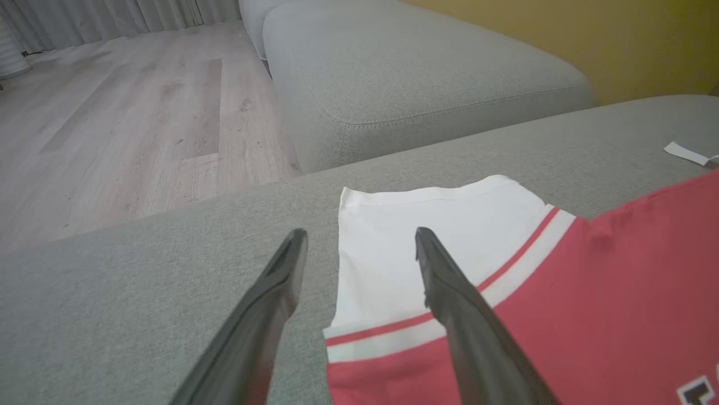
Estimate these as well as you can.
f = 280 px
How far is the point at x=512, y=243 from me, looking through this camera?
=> Around 6.9 inches
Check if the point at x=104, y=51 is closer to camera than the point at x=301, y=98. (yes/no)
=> No
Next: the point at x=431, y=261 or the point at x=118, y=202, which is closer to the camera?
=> The point at x=431, y=261
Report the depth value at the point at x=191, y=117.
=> Around 45.8 inches
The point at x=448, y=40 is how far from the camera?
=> Around 22.3 inches
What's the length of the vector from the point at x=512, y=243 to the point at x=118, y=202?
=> Around 40.4 inches
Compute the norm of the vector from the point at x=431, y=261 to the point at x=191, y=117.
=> Around 54.2 inches
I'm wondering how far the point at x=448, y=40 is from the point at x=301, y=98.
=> Around 13.1 inches
